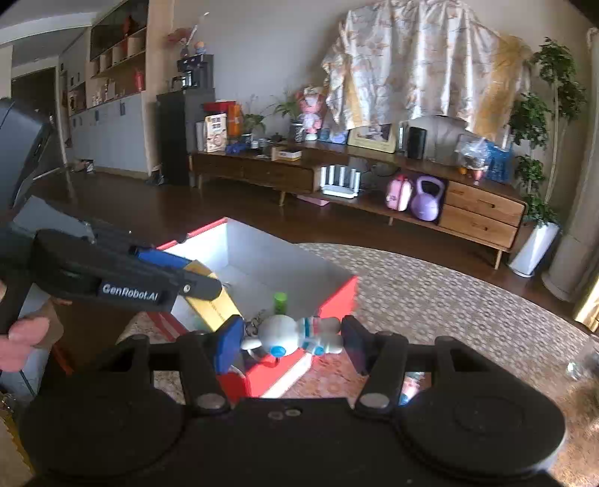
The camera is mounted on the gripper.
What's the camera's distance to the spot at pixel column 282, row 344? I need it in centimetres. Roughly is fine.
12 centimetres
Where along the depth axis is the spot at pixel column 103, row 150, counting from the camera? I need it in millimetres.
2813 millimetres
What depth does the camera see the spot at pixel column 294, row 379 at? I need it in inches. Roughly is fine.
13 inches
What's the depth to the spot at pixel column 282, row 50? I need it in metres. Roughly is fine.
1.69 metres
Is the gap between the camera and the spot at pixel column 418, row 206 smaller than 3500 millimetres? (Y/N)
Y
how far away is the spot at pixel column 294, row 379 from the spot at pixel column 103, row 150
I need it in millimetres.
3834 millimetres
